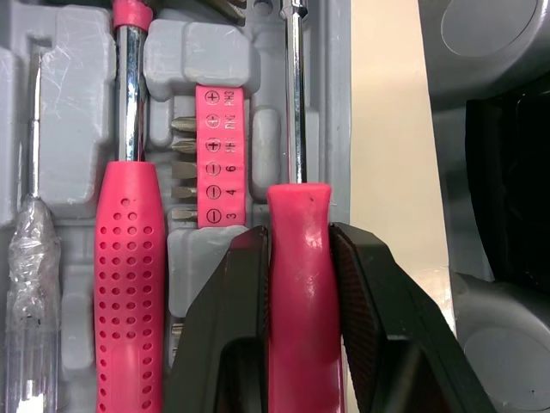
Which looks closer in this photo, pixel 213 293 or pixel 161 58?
pixel 213 293

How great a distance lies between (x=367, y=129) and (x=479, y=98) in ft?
0.620

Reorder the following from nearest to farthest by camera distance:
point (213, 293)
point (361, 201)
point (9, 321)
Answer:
point (213, 293) → point (9, 321) → point (361, 201)

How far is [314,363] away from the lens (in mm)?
81

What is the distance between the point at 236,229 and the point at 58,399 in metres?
0.079

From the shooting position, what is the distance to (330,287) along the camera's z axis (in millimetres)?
86

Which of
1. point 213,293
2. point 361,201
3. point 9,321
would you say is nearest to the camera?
point 213,293

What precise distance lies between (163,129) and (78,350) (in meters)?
0.078

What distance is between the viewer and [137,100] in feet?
0.365

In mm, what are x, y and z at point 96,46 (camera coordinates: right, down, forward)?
(-59, -54, 110)

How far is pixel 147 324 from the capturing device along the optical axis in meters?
0.107

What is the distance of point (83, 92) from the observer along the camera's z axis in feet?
0.357

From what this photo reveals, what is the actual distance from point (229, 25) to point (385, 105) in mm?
67

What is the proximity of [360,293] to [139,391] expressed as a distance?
0.272 feet

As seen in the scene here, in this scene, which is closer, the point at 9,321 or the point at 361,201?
the point at 9,321

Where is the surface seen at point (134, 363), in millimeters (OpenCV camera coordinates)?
(-44, 50, 106)

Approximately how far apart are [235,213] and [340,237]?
40mm

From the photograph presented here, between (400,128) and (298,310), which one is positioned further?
(400,128)

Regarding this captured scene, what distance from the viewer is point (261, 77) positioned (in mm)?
118

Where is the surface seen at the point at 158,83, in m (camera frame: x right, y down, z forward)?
(-0.038, -0.042, 0.111)

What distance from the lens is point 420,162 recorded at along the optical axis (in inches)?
5.27

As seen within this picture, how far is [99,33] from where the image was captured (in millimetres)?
110

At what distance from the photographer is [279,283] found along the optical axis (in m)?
0.087
